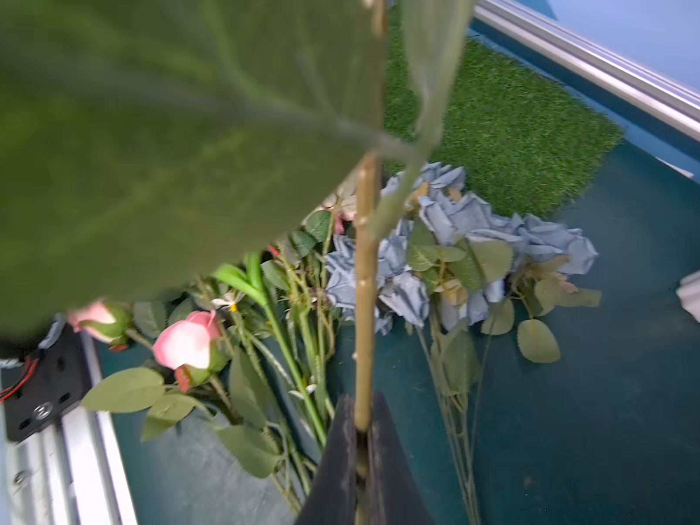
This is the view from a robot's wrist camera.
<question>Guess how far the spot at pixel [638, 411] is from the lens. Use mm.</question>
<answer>Approximately 285 mm.</answer>
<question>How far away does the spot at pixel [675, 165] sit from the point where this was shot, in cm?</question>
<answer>38.5 cm from the camera.</answer>
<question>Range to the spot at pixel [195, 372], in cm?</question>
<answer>Maybe 27.7 cm.</answer>
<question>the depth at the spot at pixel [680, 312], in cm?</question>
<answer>Depth: 32.5 cm.</answer>
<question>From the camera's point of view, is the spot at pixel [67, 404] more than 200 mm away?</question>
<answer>yep</answer>
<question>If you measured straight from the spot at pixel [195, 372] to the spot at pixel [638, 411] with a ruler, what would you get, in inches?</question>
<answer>About 16.7 in, straight-line.</answer>
